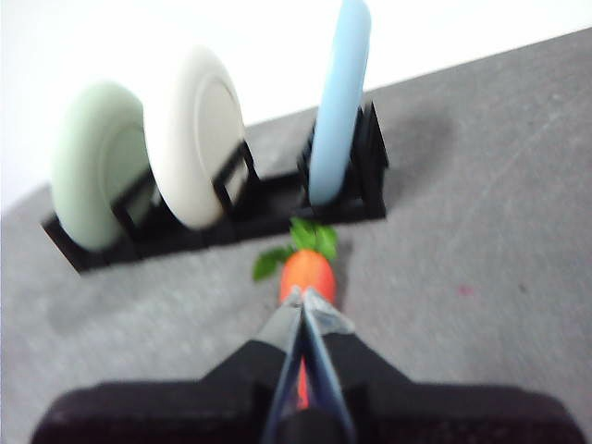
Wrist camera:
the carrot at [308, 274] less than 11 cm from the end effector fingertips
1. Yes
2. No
2. No
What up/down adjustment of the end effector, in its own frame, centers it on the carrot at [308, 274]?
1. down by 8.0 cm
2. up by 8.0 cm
1. down by 8.0 cm
